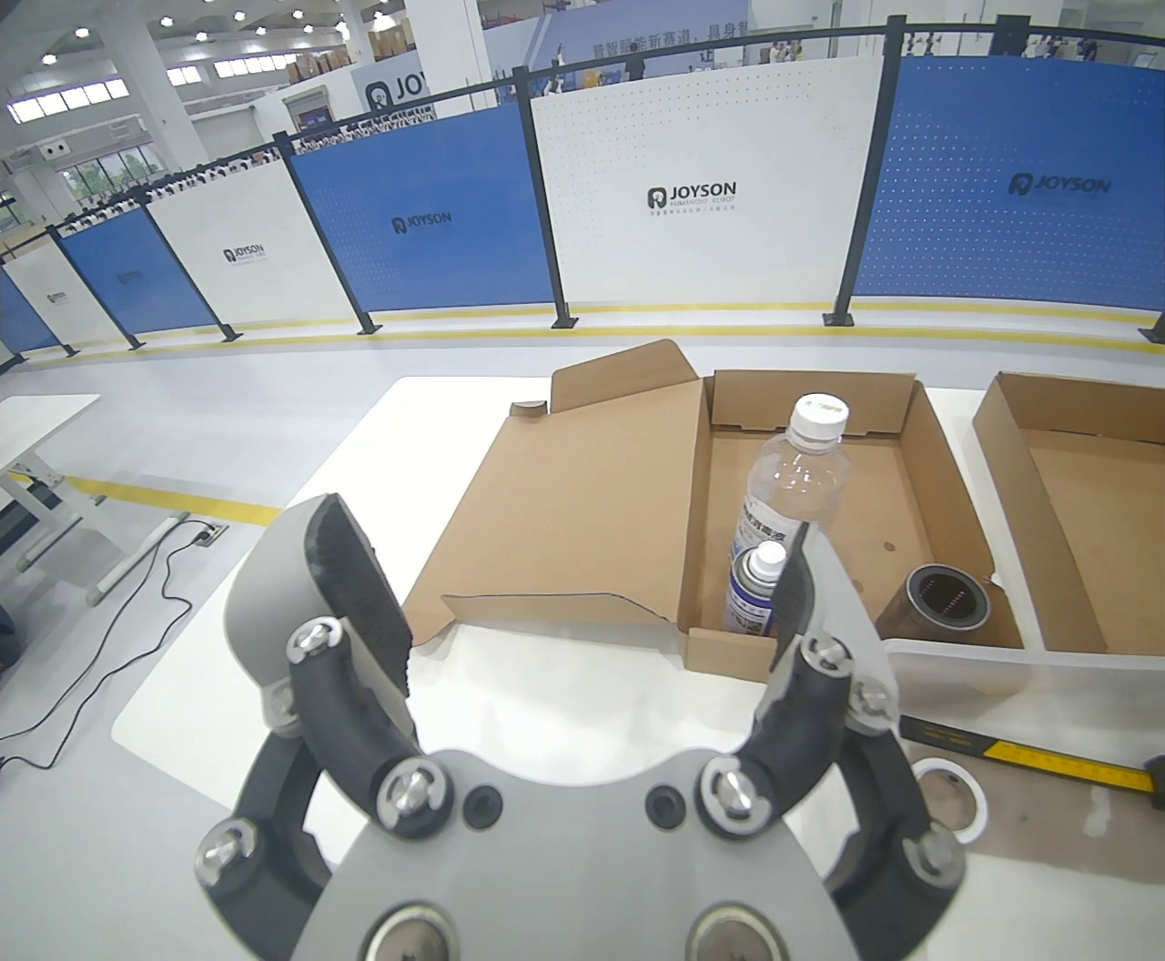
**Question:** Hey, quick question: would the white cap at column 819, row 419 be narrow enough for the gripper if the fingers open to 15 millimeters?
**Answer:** Nope.

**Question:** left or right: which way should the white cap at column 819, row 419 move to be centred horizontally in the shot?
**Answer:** Left.

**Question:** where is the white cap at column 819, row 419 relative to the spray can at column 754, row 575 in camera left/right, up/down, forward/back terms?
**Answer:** Right: 26 millimeters, up: 96 millimeters, back: 31 millimeters.

